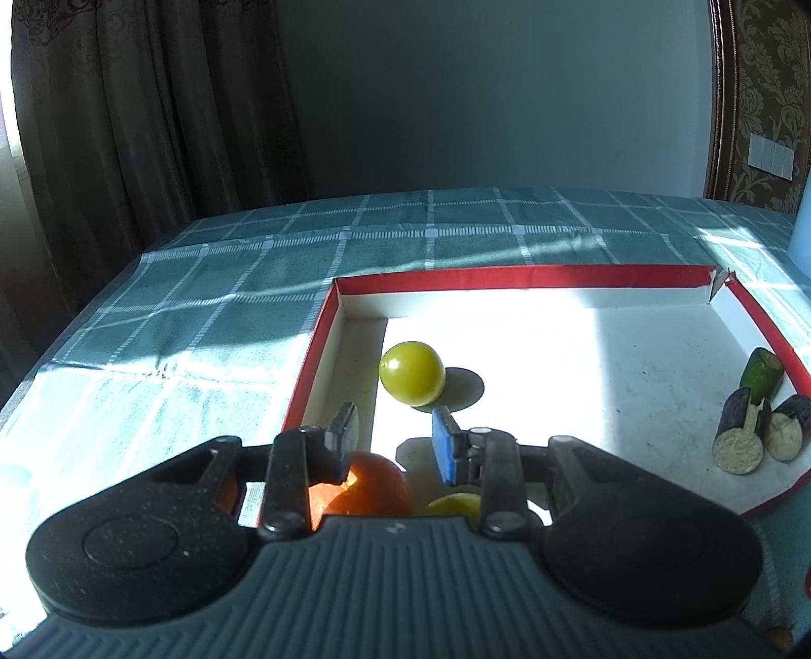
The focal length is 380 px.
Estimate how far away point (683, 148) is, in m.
0.717
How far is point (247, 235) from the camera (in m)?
0.448
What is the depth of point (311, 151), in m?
1.122
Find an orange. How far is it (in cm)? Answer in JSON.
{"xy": [375, 488], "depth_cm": 12.5}
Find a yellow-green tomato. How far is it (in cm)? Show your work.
Position in the image: (412, 371)
Edges: (397, 344), (427, 403)
Apparent size = √((427 - 397)² + (403 - 344)²) = 66 px
Actual size ≈ 3.4 cm
Distance from the camera = focal length × actual size / apparent size = 380 × 3.4 / 66 = 19.6 cm
